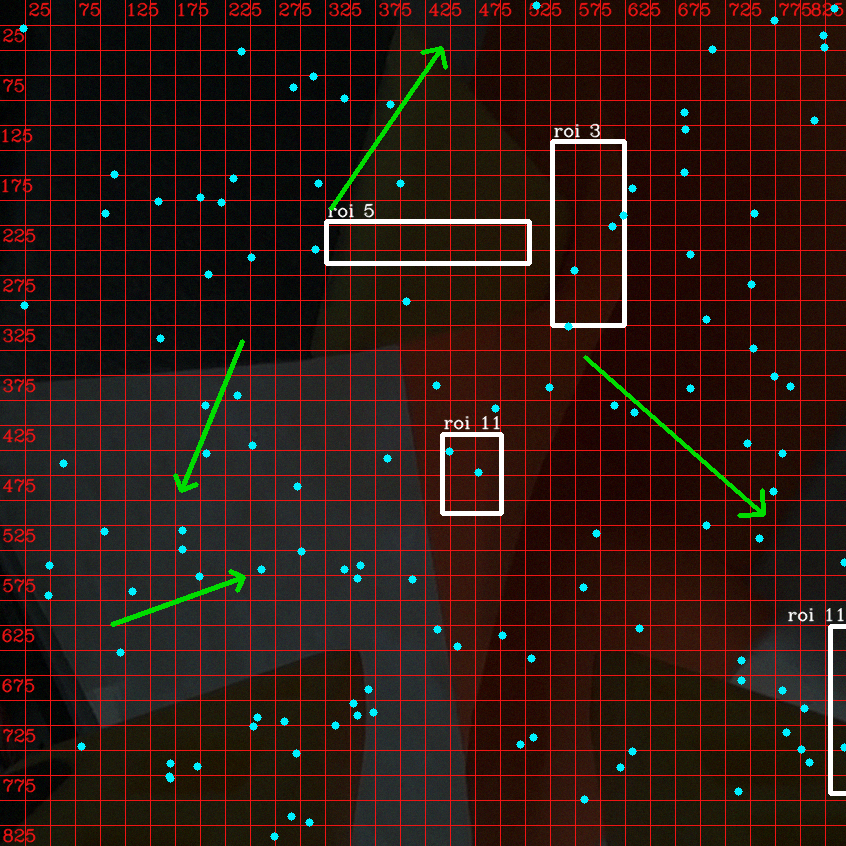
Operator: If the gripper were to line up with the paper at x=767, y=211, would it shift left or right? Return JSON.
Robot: {"estimate": "right"}
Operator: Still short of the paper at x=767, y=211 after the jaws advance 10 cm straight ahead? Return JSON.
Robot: {"estimate": false}
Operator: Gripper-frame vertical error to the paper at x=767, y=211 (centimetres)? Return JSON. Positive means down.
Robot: {"down_cm": -5.4}
